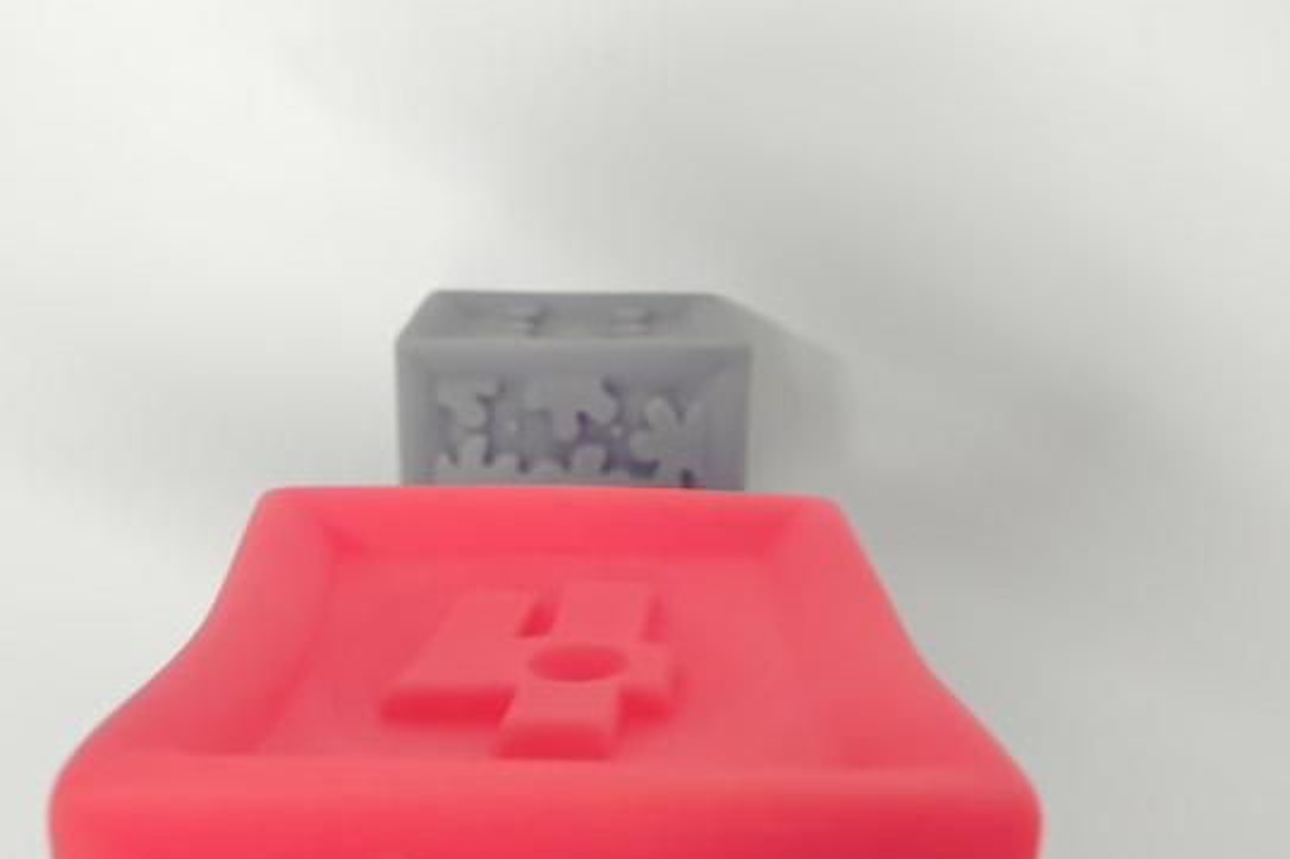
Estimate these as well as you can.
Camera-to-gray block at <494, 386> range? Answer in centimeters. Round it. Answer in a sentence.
That's 19cm.
